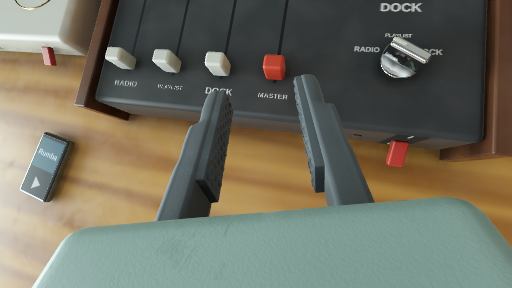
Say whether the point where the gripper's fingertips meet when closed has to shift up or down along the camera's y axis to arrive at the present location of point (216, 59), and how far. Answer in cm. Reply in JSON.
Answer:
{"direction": "up", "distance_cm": 4.0}

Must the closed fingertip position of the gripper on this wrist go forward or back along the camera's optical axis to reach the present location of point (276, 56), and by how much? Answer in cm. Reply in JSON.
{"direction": "forward", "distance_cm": 5.8}

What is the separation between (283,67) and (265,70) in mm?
16

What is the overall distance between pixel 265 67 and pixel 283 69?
0.016 m

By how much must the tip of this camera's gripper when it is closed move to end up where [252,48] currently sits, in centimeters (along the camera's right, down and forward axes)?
(-0.7, -6.0, 9.1)

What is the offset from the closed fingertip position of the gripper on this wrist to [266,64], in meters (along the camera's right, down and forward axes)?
(0.006, -0.032, 0.058)

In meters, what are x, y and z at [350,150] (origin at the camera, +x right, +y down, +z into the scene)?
(0.030, 0.002, 0.069)

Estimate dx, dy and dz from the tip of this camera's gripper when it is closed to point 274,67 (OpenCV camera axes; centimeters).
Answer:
(1.2, -2.9, 5.7)

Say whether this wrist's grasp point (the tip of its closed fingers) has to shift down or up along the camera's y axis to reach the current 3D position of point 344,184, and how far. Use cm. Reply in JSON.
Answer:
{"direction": "down", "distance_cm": 4.8}

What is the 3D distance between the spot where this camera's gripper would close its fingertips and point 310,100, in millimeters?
45

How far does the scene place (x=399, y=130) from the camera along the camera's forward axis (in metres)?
0.186

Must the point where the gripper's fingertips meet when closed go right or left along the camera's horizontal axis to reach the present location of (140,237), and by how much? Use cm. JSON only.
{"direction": "left", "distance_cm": 2.7}

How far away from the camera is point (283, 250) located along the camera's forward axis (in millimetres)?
38

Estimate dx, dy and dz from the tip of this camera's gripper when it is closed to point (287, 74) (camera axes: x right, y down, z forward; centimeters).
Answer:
(2.7, -3.1, 8.0)

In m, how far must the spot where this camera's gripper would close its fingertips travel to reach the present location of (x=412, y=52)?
0.125

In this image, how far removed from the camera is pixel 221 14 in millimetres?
233

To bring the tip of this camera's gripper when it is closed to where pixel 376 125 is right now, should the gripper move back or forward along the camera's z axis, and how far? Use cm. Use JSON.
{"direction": "forward", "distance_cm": 5.9}

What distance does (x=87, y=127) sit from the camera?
31.5 centimetres

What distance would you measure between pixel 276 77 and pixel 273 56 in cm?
2.0

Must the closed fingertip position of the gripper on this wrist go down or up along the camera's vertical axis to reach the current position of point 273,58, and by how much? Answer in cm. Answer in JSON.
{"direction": "up", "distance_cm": 3.7}
